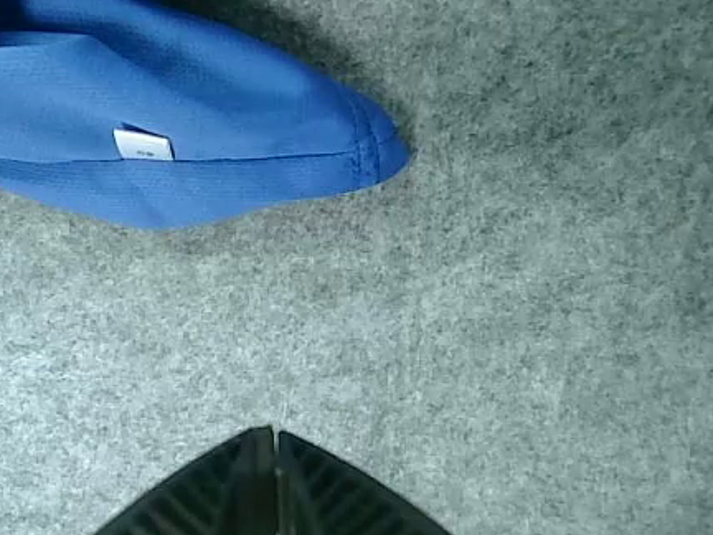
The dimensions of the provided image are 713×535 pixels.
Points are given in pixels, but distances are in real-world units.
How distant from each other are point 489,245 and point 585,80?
52 mm

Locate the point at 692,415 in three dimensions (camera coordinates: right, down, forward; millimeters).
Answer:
(102, 45, 230)

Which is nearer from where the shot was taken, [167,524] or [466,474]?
[167,524]

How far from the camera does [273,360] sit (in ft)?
0.775

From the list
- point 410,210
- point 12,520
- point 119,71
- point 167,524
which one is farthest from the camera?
point 12,520

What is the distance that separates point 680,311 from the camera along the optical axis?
0.226m

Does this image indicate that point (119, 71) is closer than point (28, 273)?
Yes

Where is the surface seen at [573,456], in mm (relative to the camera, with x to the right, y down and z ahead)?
(68, 59, 233)

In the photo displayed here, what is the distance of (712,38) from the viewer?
8.43 inches

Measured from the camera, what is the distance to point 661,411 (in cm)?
23.1

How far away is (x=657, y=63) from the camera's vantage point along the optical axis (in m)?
0.216

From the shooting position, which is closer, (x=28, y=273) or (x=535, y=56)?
(x=535, y=56)

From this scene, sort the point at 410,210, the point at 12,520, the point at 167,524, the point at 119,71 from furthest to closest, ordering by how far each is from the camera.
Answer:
the point at 12,520 > the point at 410,210 > the point at 119,71 > the point at 167,524

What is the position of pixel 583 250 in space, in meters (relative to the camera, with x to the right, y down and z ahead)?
(0.067, -0.005, 0.225)

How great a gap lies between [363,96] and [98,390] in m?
0.128

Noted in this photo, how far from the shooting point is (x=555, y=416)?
231 millimetres

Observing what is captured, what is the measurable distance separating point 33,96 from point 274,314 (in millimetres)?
94

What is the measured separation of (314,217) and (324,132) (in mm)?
35

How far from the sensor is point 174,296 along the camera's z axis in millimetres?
236

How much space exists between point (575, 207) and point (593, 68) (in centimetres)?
3.8

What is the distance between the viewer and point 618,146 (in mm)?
220

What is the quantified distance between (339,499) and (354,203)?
126mm

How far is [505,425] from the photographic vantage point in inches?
9.16
